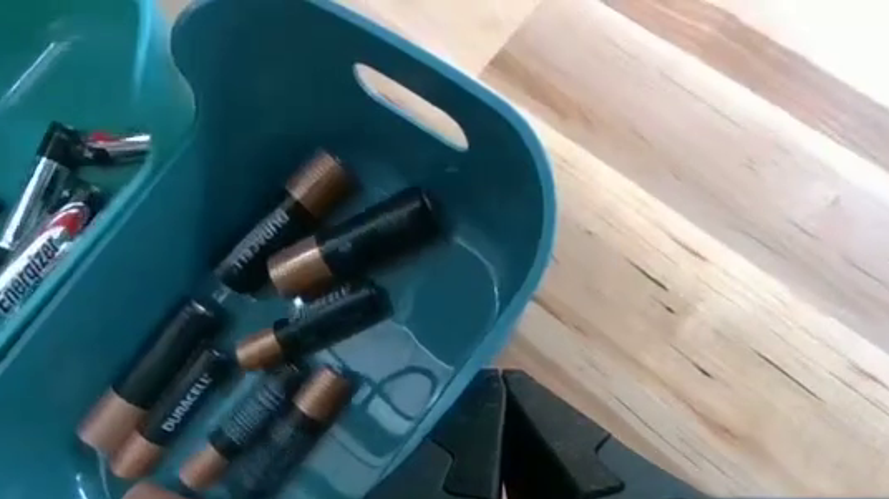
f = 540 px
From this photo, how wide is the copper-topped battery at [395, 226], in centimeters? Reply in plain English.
Measured across, the copper-topped battery at [395, 226] comes to 1.5 centimetres.
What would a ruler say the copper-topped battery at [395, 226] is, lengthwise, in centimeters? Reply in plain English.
The maximum extent of the copper-topped battery at [395, 226] is roughly 4.8 centimetres.
